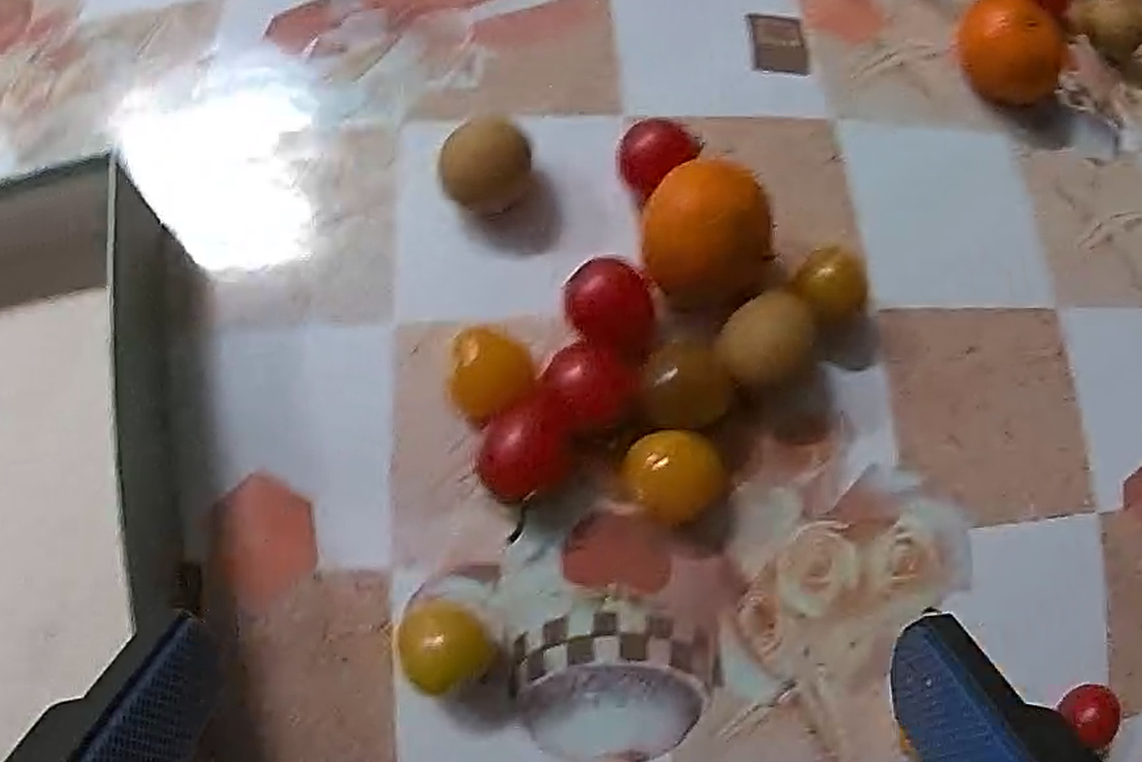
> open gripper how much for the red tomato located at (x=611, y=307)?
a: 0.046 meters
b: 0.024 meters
b
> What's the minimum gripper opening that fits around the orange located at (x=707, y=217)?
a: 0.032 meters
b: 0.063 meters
a
